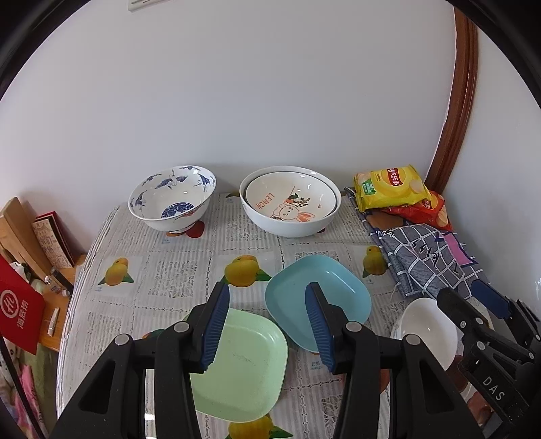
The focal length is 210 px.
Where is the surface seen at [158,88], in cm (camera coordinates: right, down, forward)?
(-22.5, -30.2, 30.6)

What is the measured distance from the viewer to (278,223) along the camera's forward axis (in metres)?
0.33

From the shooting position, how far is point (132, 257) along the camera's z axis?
1.124 ft

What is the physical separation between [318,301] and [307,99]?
0.43m

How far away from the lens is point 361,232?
1.353ft

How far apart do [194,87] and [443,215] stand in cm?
63.0

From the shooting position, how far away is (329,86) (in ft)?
1.16

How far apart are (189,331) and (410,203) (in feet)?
1.58

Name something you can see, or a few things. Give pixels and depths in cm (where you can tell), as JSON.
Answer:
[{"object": "green square plate", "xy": [242, 365], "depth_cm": 22.8}, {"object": "blue square plate", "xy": [341, 292], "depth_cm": 30.5}, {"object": "red bag", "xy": [19, 311]}, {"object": "blue-and-white crane bowl", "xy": [172, 200], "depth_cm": 43.3}, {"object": "fruit-print cloth", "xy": [169, 269], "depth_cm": 33.2}]

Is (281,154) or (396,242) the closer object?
(396,242)

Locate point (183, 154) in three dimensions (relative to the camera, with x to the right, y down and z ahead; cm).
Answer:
(-19.1, -18.5, 42.2)

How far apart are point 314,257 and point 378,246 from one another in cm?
15.3

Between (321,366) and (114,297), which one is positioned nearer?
(321,366)

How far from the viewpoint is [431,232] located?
347 millimetres

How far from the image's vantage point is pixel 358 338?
6.7cm

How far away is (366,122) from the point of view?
0.42 m

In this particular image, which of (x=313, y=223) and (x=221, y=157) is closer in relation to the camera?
(x=313, y=223)

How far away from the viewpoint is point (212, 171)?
0.46 m
